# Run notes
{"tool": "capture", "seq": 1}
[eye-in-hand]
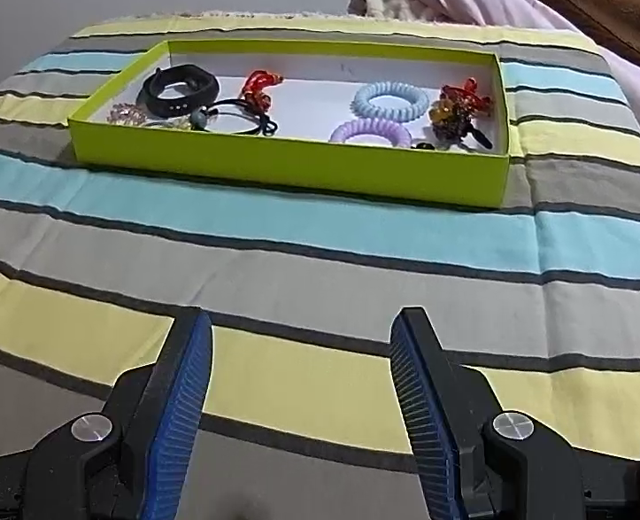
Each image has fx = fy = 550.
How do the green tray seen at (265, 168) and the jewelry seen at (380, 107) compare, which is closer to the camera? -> green tray
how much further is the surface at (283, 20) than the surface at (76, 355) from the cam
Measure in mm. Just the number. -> 303
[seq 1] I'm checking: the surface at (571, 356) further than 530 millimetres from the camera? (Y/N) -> N
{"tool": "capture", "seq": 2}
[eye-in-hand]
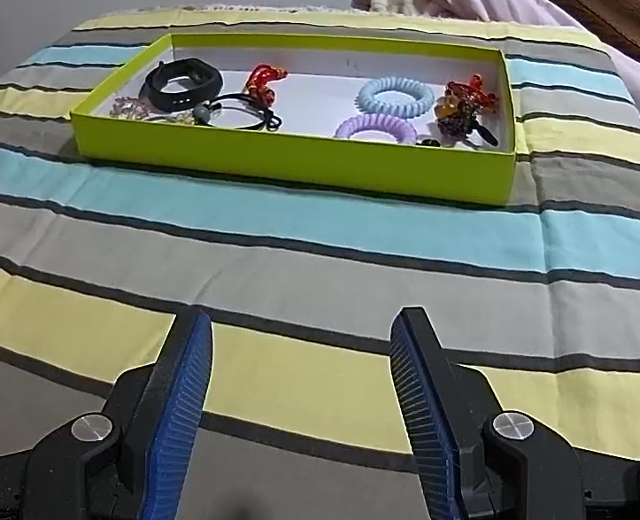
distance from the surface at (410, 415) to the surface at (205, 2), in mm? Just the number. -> 1424
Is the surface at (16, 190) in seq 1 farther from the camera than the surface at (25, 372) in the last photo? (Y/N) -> Y
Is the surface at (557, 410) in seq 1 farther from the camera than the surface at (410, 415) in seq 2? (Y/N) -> Y
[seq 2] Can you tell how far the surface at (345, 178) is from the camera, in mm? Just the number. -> 298
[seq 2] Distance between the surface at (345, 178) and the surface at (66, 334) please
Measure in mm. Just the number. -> 167
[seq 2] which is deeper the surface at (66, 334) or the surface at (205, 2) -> surface at (205, 2)
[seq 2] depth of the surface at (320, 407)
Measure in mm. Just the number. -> 206
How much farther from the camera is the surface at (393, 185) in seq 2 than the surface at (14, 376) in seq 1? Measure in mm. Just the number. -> 79
